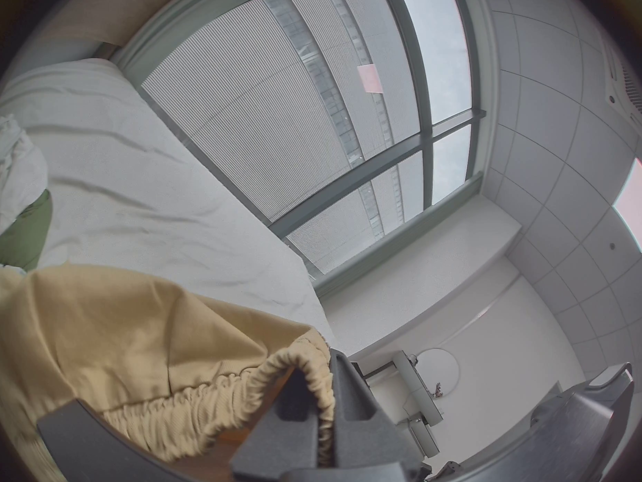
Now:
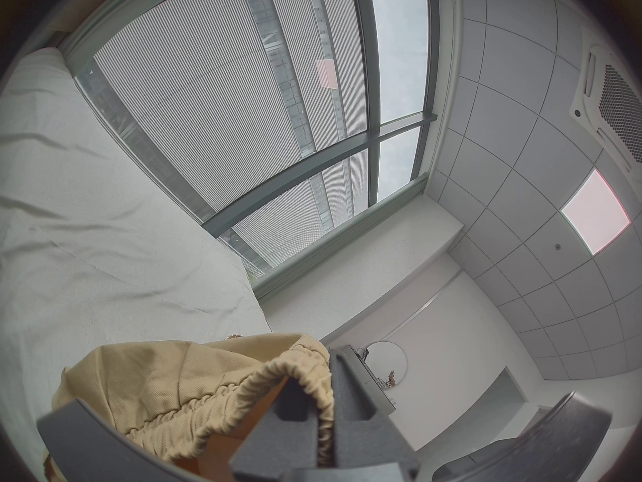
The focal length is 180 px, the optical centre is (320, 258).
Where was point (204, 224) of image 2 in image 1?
[268, 226]
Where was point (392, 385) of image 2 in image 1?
[440, 394]
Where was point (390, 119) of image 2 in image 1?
[441, 119]
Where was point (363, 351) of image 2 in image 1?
[414, 357]
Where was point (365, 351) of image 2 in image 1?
[415, 358]
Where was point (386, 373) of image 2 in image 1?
[434, 382]
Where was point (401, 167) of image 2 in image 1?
[452, 166]
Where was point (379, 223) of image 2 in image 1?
[435, 225]
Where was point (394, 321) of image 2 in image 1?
[449, 328]
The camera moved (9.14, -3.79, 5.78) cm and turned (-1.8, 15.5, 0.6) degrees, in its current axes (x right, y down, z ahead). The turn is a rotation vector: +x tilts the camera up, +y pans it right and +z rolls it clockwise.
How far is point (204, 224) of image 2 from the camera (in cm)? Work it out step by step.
Same point in image 1: (268, 226)
Lens distortion: too large to triangulate
Depth by eye ≈ 126.0 cm
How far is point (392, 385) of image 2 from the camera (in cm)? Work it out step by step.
Same point in image 1: (440, 394)
Lens distortion: too large to triangulate
Depth by eye ≈ 205.0 cm
